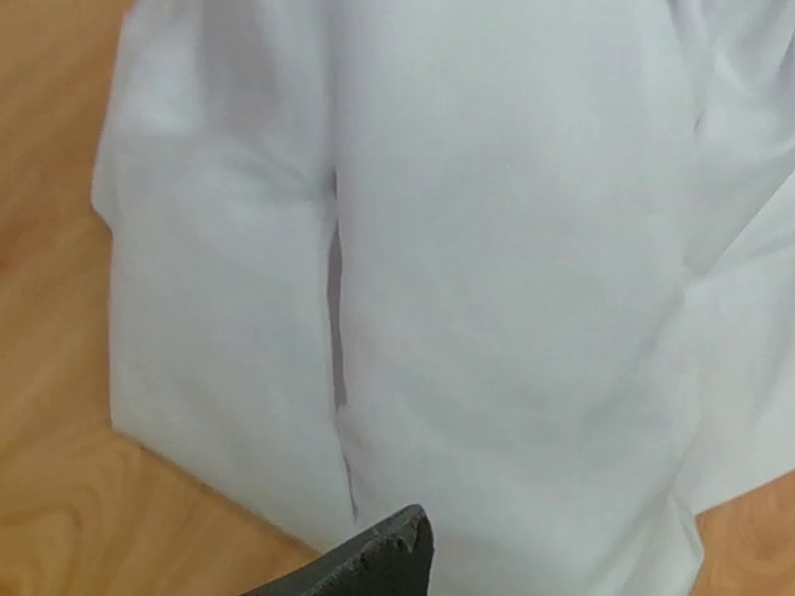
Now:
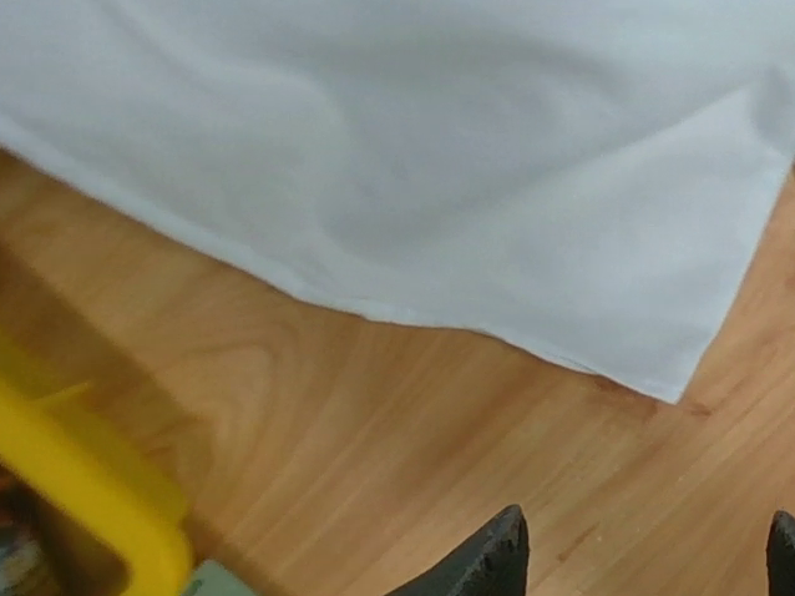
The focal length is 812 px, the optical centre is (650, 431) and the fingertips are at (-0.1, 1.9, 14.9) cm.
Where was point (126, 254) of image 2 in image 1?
out of view
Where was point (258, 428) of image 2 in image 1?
[60, 589]
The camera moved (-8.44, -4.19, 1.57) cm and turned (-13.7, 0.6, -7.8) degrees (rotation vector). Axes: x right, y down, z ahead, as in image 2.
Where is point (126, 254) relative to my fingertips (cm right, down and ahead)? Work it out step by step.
Match in image 1: out of view, so can't triangulate
Depth by eye ≈ 25.5 cm
Right of the camera ≈ -16.7 cm
Down from the camera ≈ -5.6 cm
Offset = (right, down, depth) - fingertips = (-16.7, -5.6, 25.5) - (-0.1, 1.9, 14.9) = (-16.6, -7.5, 10.6) cm
Would the fingertips close on that exact spot? no
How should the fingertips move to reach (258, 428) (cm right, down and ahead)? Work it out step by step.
Match in image 1: (60, 589)
Lens distortion: small
Corrected for the turn = (60, 589) rotated by (13.7, -0.6, 7.8) degrees = (48, 312)
Shift in x = 48 - 258 = -210 px
Pixels from centre = 48 - 650 = -602 px
Depth = (focal length × move right - pixels from centre × move ahead) / shift = (812 × (-8.44) - (-602) × 1.57) / (-210) = (-6853.28 - (-945.14)) / (-210) = -5908.14 / (-210) = 28.1 cm
Right of the camera = (x - centre x) × depth / focal length = (258 - 650) × 28.1 / 812 = -13.6 cm
Down from the camera = (y - centre y) × depth / focal length = (428 - 431) × 28.1 / 812 = -0.1 cm
Offset = (right, down, depth) - fingertips = (-13.6, -0.1, 28.1) - (-0.1, 1.9, 14.9) = (-13.5, -2.0, 13.2) cm
Would the fingertips close on that exact spot? no
